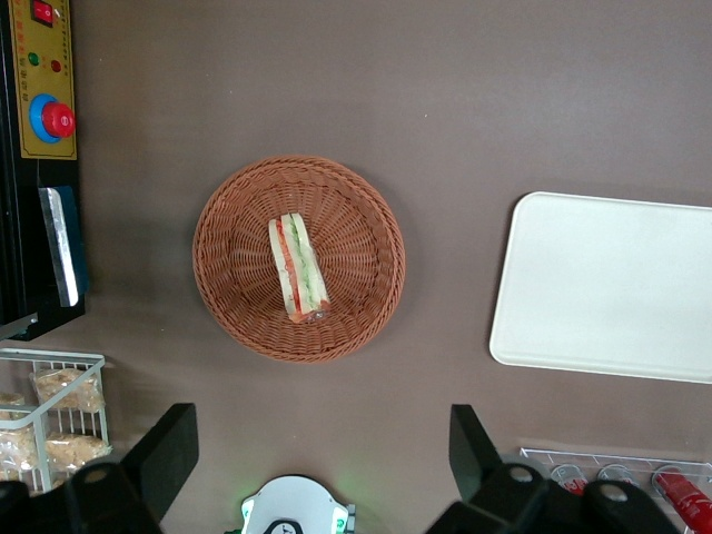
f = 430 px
range to point (602, 382) (cm): 67.6
distance between point (532, 339) and point (124, 384) (cm): 66.6
point (105, 124) camera range (cm): 60.6
point-to-point distance point (694, 409)–point (105, 124) (cm): 99.2
lens-to-point (601, 230) distance (cm): 61.3
camera-to-point (694, 409) distance (cm): 68.1
point (532, 339) range from camera (cm): 65.9
